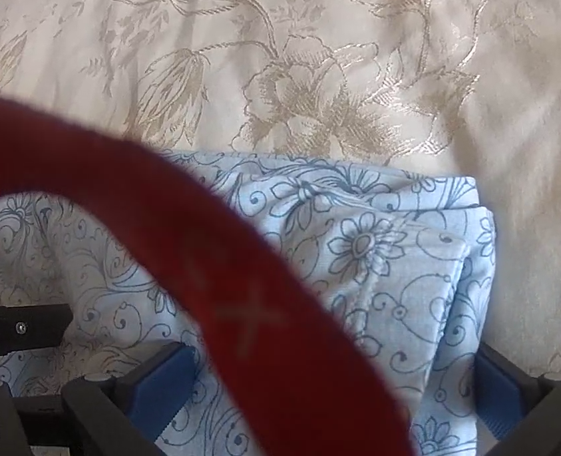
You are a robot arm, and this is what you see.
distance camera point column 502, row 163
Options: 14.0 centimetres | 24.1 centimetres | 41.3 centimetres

14.0 centimetres

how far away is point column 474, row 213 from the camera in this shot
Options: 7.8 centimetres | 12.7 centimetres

12.7 centimetres

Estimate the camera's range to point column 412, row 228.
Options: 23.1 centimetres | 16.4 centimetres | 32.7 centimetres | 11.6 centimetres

11.6 centimetres

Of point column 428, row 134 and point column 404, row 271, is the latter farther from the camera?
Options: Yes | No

No

